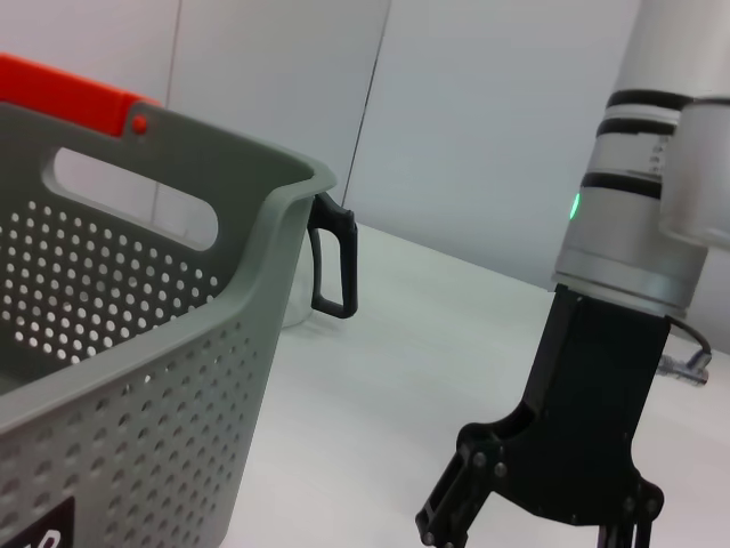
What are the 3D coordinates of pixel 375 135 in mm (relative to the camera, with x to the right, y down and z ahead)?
(23, -187, 903)

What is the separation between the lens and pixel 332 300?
2.102 feet

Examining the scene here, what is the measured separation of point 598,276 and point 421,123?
2.059 ft

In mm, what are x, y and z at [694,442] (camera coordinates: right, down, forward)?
(273, 133, 569)

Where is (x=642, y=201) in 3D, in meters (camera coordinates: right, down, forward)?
(0.113, -0.031, 0.277)

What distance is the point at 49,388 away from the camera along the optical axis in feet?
0.56

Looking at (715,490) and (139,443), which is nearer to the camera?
(139,443)

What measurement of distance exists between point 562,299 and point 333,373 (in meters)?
0.27

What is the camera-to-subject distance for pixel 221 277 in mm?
347

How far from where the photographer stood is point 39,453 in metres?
0.18

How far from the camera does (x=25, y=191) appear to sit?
38.2 cm

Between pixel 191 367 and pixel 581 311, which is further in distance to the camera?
pixel 581 311

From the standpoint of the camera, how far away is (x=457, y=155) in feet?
2.88

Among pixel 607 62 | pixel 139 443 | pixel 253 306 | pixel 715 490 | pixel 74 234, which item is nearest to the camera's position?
pixel 139 443

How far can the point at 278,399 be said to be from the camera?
478 millimetres

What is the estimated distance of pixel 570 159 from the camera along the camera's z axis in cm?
83.8

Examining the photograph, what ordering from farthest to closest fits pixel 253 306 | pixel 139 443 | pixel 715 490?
pixel 715 490 > pixel 253 306 > pixel 139 443

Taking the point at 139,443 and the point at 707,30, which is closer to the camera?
the point at 139,443

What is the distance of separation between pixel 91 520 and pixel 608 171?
229mm

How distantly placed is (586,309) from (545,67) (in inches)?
24.05

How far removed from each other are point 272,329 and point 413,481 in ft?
0.60

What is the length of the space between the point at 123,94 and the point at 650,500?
309 mm

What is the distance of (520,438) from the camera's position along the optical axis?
285 millimetres
